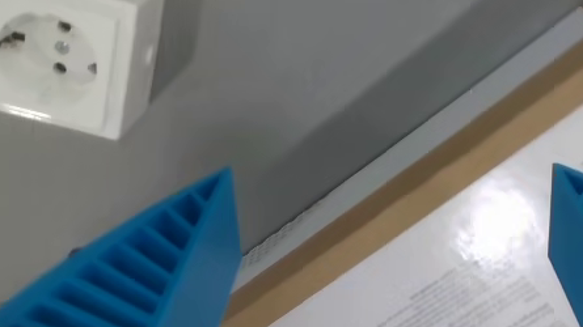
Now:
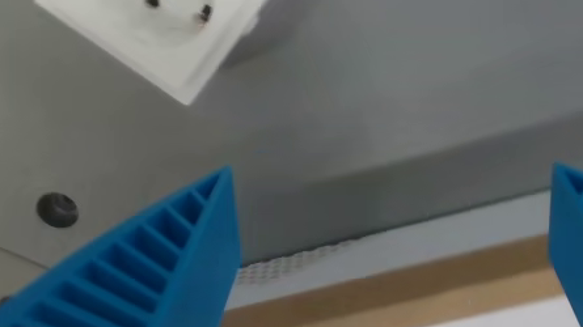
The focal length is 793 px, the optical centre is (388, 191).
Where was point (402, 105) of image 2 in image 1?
[308, 70]
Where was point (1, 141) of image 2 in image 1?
[20, 223]
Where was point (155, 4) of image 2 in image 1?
[63, 69]
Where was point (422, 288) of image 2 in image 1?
[367, 215]
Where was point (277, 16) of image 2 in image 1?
[174, 39]
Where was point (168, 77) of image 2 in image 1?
[90, 123]
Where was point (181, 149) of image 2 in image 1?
[153, 177]
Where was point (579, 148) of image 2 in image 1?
[473, 46]
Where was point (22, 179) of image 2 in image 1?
[49, 247]
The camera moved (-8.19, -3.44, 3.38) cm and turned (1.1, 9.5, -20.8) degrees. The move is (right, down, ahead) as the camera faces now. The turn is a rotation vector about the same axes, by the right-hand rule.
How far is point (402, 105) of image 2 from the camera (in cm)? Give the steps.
In image 1: (308, 70)
Lens distortion: small
Without the rotation = (308, 70) rotated by (-1.1, -9.5, 20.8) degrees = (222, 37)
Parallax in x = 222 - 402 = -180 px
Pixels from centre = 222 - 388 = -166 px
Depth = (focal length * move right - pixels from centre * move ahead) / parallax = (793 * (-8.19) - (-166) * 3.38) / (-180) = (-6494.67 - (-561.08)) / (-180) = -5933.59 / (-180) = 33.0 cm
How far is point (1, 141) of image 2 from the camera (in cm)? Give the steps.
In image 1: (20, 223)
Lens distortion: small
Without the rotation = (20, 223) rotated by (-1.1, -9.5, 20.8) degrees = (-140, 71)
Parallax in x = -140 - 1 = -141 px
Pixels from centre = -140 - 388 = -528 px
Depth = (focal length * move right - pixels from centre * move ahead) / parallax = (793 * (-8.19) - (-528) * 3.38) / (-141) = (-6494.67 - (-1784.64)) / (-141) = -4710.03 / (-141) = 33.4 cm
